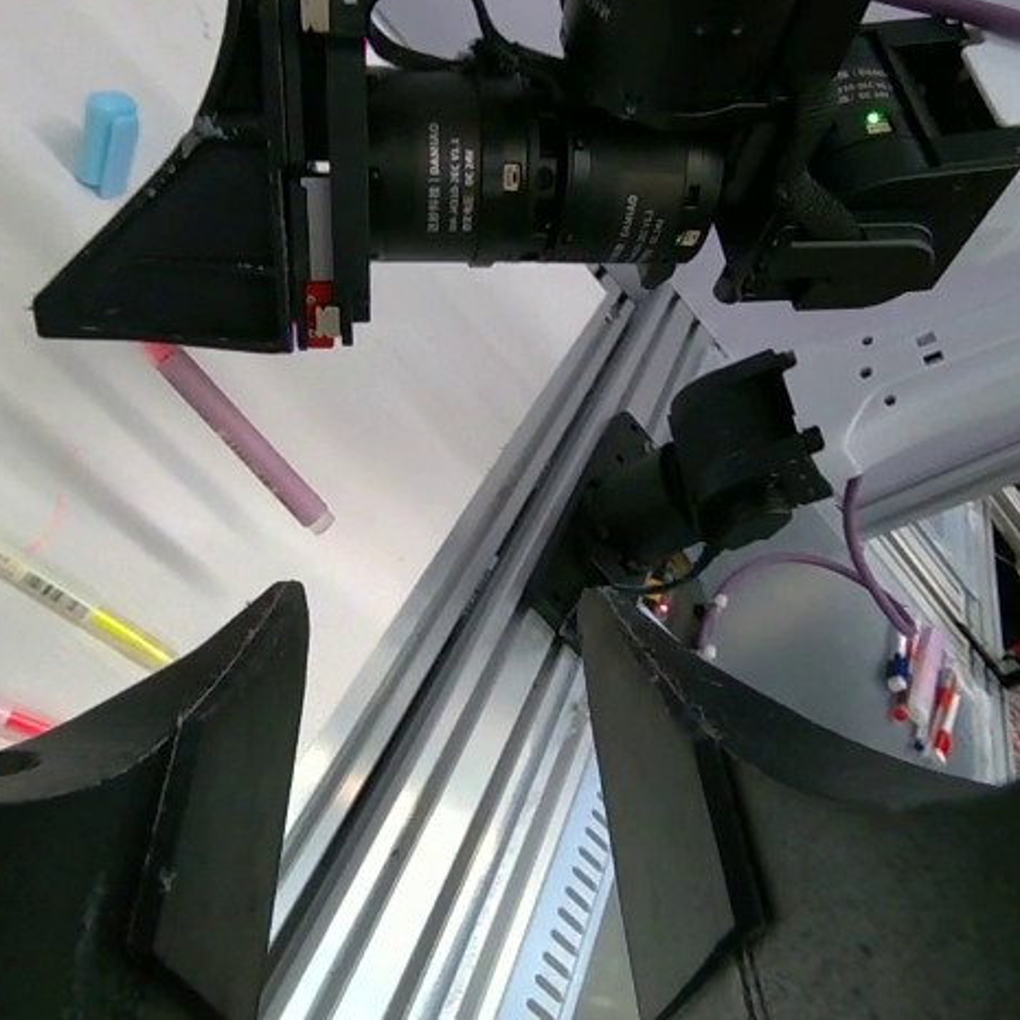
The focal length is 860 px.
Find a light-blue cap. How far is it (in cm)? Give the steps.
Location: (106, 141)
Opposite edges: (100, 195), (117, 91)
Size in pixels = √((117 − 100)² + (195 − 91)²) = 105 px
True size ≈ 4.6 cm
Depth = focal length × true size ÷ size in pixels = 860 × 4.6 ÷ 105 = 37.7 cm
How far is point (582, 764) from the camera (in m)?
0.451
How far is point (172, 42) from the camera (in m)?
0.473
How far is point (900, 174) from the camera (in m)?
0.242
